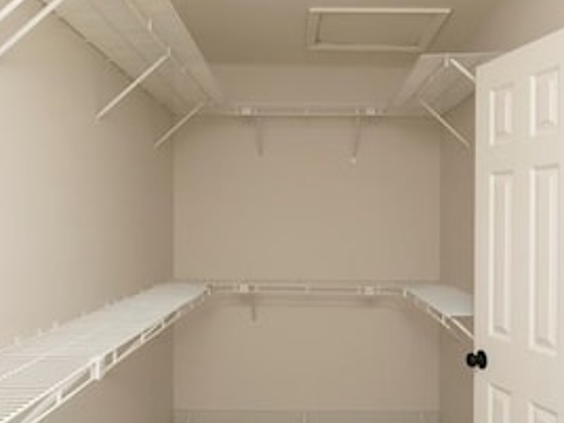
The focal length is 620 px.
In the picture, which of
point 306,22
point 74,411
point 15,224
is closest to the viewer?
point 15,224

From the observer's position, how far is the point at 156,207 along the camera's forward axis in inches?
141

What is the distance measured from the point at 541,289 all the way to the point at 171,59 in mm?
1636

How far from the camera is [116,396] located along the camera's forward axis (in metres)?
2.78

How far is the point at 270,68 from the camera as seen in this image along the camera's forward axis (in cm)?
396

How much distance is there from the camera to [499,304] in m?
2.22

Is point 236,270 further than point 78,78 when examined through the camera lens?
Yes

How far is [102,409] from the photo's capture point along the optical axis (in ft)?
8.43

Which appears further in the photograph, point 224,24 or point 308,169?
point 308,169

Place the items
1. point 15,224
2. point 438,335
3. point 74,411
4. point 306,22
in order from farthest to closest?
point 438,335, point 306,22, point 74,411, point 15,224

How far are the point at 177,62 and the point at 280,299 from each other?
74.2 inches

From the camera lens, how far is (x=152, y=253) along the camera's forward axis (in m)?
3.47

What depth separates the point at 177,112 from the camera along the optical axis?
375 centimetres

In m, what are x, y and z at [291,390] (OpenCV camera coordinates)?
(0.07, 1.14, 3.96)

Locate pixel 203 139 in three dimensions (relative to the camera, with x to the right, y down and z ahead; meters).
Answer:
(-0.50, -0.46, 4.01)

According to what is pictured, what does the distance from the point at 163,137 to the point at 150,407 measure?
4.88ft

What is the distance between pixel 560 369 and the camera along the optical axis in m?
1.87

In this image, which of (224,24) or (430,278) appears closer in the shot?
(224,24)

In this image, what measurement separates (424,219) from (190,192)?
1507 mm

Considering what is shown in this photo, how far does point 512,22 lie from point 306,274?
1.98 metres

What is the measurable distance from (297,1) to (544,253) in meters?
1.58

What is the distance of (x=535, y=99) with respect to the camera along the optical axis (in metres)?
2.05

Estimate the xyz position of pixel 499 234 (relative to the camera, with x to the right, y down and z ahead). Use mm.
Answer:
(793, 85, 2232)
